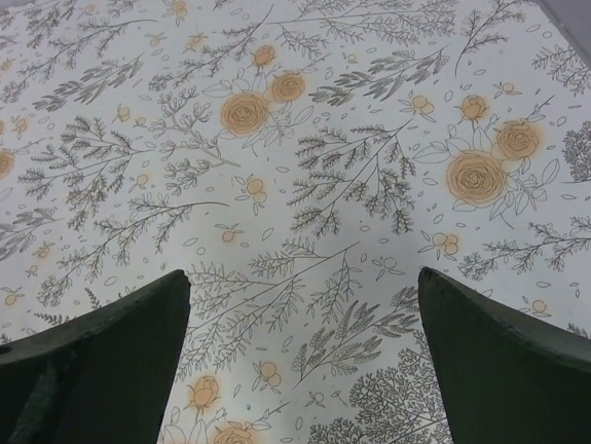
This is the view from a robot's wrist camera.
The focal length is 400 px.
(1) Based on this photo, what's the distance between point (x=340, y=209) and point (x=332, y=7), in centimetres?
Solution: About 18.3 centimetres.
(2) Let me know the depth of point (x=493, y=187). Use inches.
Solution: About 10.7 inches.
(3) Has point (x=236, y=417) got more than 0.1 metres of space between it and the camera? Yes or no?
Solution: Yes.
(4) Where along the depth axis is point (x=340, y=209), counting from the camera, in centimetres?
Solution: About 28.6 centimetres.
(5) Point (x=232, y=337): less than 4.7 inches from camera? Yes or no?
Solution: No.
